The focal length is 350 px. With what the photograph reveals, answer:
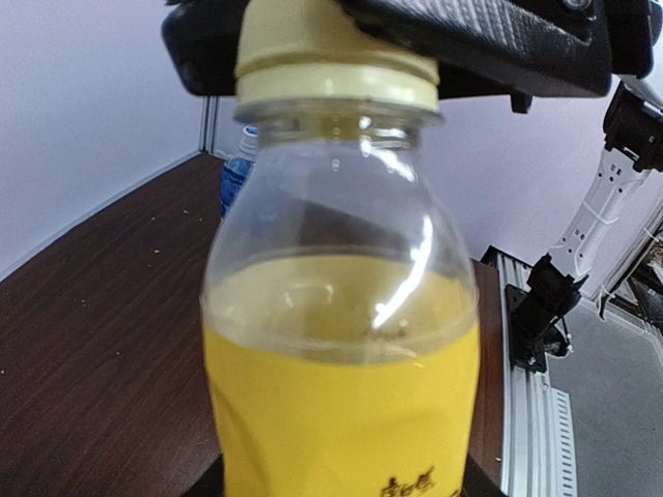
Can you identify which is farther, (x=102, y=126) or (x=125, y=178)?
(x=125, y=178)

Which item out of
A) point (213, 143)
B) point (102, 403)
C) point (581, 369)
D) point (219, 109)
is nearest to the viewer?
point (102, 403)

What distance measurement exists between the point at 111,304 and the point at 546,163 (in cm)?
77.1

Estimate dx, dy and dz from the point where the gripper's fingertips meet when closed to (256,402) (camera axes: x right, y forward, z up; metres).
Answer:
(-0.015, -0.038, 0.028)

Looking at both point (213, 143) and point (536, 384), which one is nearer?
point (536, 384)

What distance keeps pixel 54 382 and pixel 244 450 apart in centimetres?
37.4

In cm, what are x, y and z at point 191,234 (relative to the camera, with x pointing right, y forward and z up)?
(-23.6, 51.6, 3.8)

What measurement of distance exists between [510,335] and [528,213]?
11.47 inches

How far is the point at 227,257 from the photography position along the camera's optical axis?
6.0 centimetres

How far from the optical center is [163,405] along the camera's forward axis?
30.5 cm

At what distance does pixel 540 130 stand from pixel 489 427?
20.71 inches

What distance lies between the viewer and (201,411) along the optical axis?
31.4 cm

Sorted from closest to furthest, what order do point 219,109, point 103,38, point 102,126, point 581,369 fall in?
point 103,38, point 102,126, point 581,369, point 219,109

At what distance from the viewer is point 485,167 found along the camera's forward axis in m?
0.63

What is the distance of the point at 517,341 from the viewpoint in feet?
1.64

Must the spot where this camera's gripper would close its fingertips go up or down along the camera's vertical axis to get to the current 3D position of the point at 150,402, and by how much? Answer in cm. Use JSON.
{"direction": "down", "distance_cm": 9.5}

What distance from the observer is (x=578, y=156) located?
22.13 inches

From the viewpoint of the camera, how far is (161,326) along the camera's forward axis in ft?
1.24

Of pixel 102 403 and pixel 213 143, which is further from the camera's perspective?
pixel 213 143

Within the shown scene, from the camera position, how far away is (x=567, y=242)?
0.43m

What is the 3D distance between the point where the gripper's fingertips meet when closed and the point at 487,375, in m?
0.42

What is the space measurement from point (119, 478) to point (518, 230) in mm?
789

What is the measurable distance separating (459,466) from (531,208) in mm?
713

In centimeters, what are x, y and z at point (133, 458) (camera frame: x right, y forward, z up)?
(-19.6, 25.2, -18.8)

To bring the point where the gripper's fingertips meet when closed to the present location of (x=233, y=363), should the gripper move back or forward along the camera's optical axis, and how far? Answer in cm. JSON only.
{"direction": "back", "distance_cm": 3.6}

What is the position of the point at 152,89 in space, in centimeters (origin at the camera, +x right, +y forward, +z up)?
(-34.9, 53.2, 31.5)

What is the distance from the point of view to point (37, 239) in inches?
15.83
